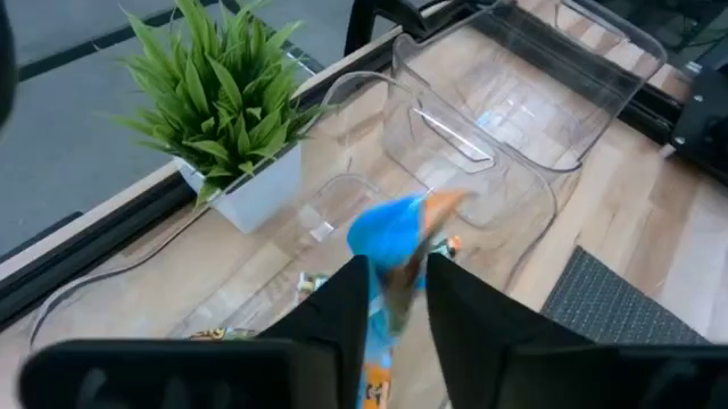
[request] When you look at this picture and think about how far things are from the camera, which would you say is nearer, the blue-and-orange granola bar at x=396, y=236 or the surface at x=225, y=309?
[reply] blue-and-orange granola bar at x=396, y=236
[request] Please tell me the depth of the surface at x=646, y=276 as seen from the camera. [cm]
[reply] 34.2
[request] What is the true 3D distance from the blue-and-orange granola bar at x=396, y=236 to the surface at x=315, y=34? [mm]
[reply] 1492
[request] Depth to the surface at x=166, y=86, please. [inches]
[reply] 7.9
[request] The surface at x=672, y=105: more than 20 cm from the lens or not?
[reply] yes
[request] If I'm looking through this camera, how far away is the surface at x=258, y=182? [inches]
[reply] 9.9
